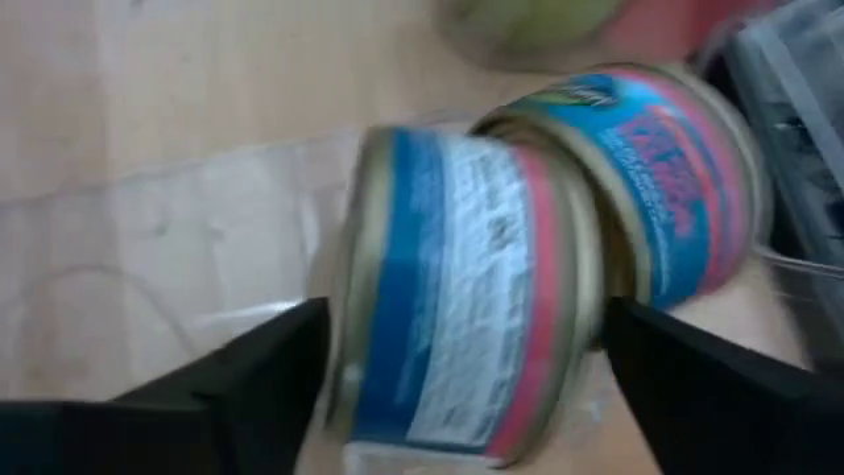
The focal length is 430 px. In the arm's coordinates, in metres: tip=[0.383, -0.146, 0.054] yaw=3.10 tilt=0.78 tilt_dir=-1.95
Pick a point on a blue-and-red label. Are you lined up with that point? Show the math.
Blue-and-red label: pixel (652, 131)
Spot straight below the gripper: (464, 310)
Offset right in the image ~ 0.036 m
Offset up in the image ~ 0.041 m
Image right, in the arm's axes = (cos(yaw), sin(yaw)) = (cos(3.10), sin(3.10)) = (-0.999, 0.042)
Image up, in the arm's axes = (-sin(yaw), cos(yaw)) = (-0.042, -0.999)
Move = offset right * image right + offset up * image up = 0.036 * (-0.999, 0.042) + 0.041 * (-0.042, -0.999) = (-0.038, -0.039) m
Goal = tip + move = (0.383, -0.146) + (-0.038, -0.039) = (0.345, -0.185) m
Length of the move = sqrt((-0.038)**2 + (-0.039)**2) = 0.054 m
Lined up (within 0.02 m)? 0.054 >= 0.02, so no
